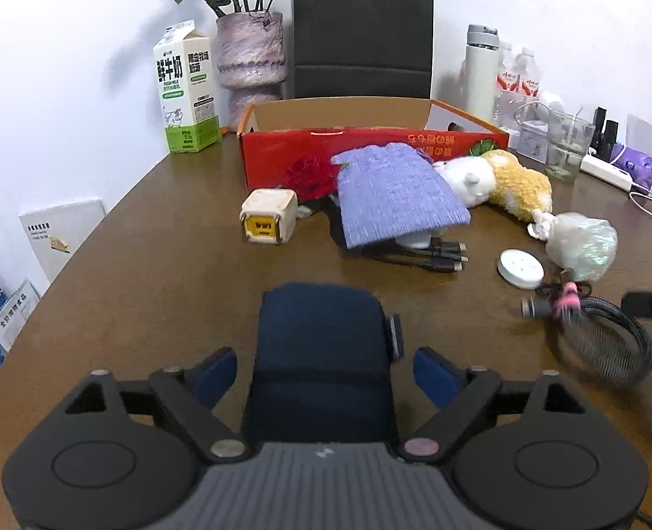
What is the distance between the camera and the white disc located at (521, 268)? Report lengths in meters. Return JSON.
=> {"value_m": 0.222}
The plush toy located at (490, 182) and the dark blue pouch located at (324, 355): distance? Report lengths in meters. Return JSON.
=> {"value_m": 0.265}
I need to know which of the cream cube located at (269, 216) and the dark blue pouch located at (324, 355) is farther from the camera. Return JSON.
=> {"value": "cream cube"}
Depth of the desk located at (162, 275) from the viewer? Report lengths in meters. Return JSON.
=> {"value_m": 0.239}
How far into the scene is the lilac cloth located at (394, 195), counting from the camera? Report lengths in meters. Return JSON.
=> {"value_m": 0.250}
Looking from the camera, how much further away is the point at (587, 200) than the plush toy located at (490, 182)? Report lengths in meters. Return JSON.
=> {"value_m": 0.063}
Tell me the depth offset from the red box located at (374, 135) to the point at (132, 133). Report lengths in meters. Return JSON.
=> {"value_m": 0.326}
